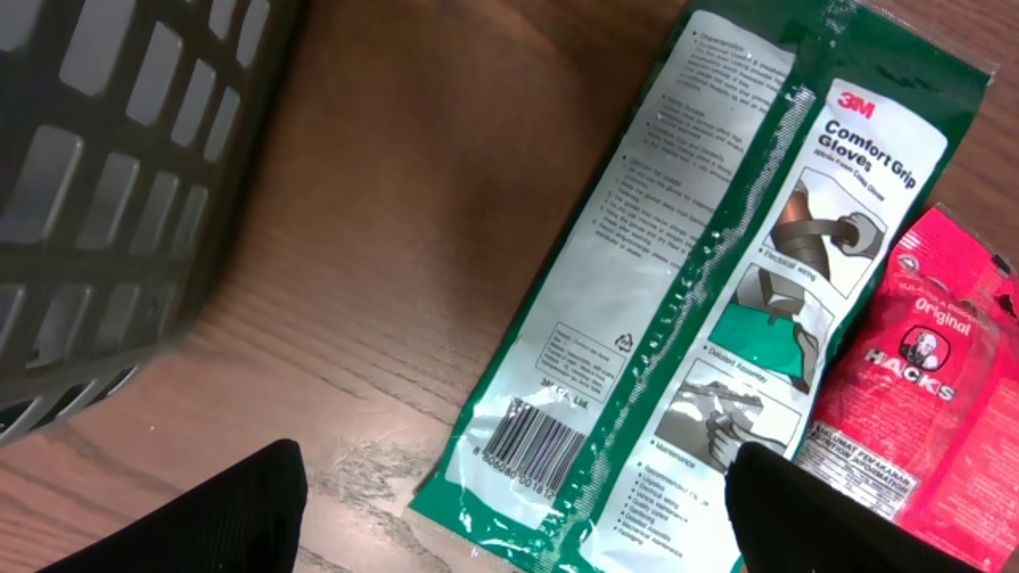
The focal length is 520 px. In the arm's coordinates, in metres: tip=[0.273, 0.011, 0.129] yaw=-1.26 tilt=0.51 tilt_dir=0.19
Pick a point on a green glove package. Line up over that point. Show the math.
Green glove package: pixel (798, 124)
Spot straight below the gripper: (489, 379)
Offset right in the picture ≈ 0.134 m
Offset up in the picture ≈ 0.113 m
Picture right, in the arm's axes = (cos(yaw), sin(yaw)) = (cos(-1.26), sin(-1.26)) = (0.306, -0.952)
Picture up, in the arm's axes = (-sin(yaw), cos(yaw)) = (0.952, 0.306)
Move = offset right × picture right + offset up × picture up = 0.134 × (0.306, -0.952) + 0.113 × (0.952, 0.306) = (0.149, -0.093) m
Target = tip + move = (0.273, 0.011) + (0.149, -0.093) = (0.422, -0.082) m
Length of the move = √(0.149² + (-0.093)²) = 0.176 m
Lined up before the move (within 0.02 m)? 0.176 ≥ 0.02, so no
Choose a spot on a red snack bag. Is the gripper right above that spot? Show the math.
Red snack bag: pixel (911, 446)
Spot straight below the gripper: (489, 379)
Offset right in the picture ≈ 0.173 m
Offset up in the picture ≈ -0.024 m
Picture right, in the arm's axes = (cos(yaw), sin(yaw)) = (cos(-1.26), sin(-1.26)) = (0.306, -0.952)
Picture up, in the arm's axes = (-sin(yaw), cos(yaw)) = (0.952, 0.306)
Move = offset right × picture right + offset up × picture up = 0.173 × (0.306, -0.952) + (-0.024) × (0.952, 0.306) = (0.030, -0.172) m
Target = tip + move = (0.273, 0.011) + (0.030, -0.172) = (0.303, -0.161) m
Length of the move = √(0.030² + (-0.172)²) = 0.175 m
Lined up (within 0.02 m)? 0.175 ≥ 0.02, so no
